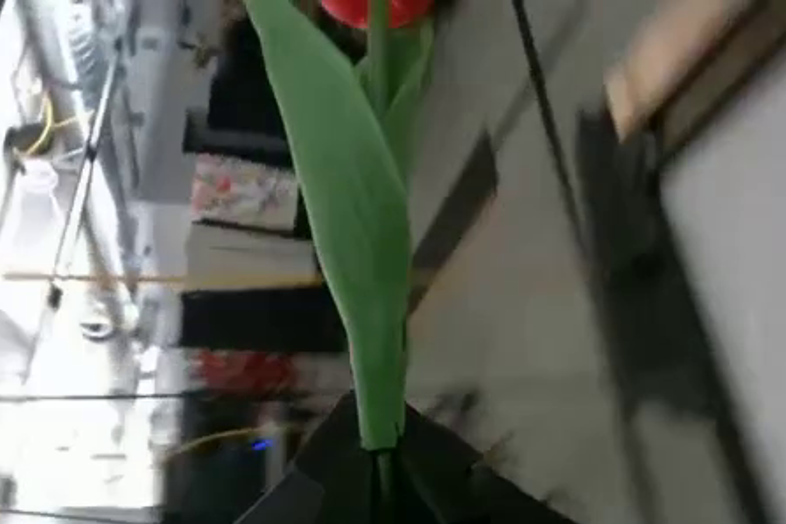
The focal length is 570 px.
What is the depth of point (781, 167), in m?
0.471
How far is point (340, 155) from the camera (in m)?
0.094
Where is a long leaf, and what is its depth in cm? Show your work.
Position in the image: (350, 181)
Endpoints: (312, 225), (406, 201)
Apparent size = sqrt((406 - 312)^2 + (225 - 201)^2) = 97 px
True size ≈ 1.6 cm
Distance from the camera = focal length * true size / apparent size = 570 * 1.6 / 97 = 9.4 cm
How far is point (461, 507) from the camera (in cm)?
6.6
